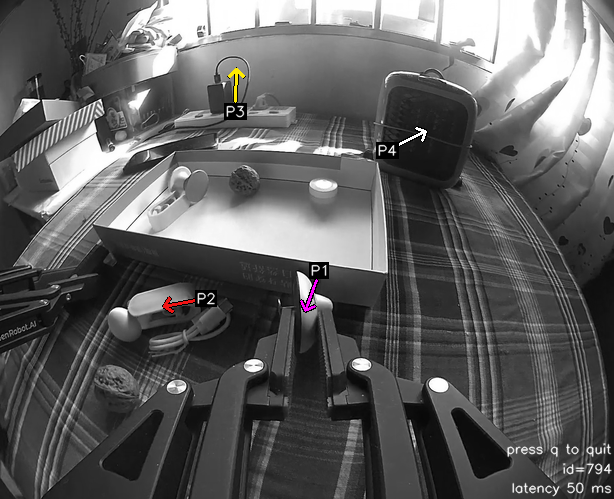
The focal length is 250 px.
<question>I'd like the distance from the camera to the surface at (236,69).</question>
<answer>19.3in.</answer>
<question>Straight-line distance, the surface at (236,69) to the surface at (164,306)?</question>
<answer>24.0in.</answer>
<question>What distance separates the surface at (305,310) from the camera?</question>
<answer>4.4in.</answer>
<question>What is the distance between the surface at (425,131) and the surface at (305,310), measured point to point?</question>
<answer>9.6in.</answer>
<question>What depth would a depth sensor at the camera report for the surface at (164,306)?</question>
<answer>5.2in.</answer>
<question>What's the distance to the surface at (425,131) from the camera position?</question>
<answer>9.3in.</answer>
